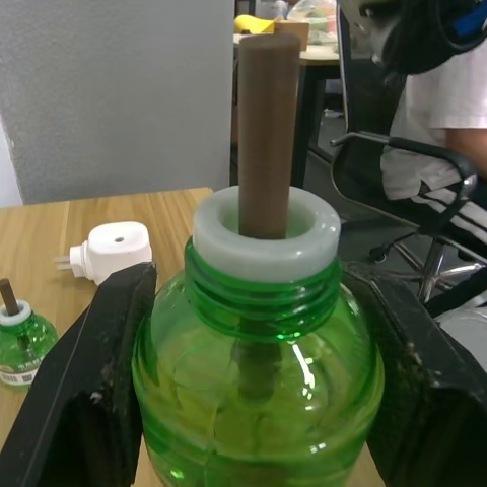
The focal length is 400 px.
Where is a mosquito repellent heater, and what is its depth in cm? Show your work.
Pixel: (112, 252)
Opposite edges: (64, 270), (149, 232)
Size in the image = √((149 - 64)² + (270 - 232)²) = 93 px
True size ≈ 8.4 cm
Depth = focal length × true size / size in the image = 400 × 8.4 / 93 = 36.1 cm
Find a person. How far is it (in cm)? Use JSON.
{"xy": [453, 113], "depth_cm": 82.3}
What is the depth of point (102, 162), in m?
0.69
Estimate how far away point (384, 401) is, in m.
0.07
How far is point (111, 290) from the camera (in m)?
0.08
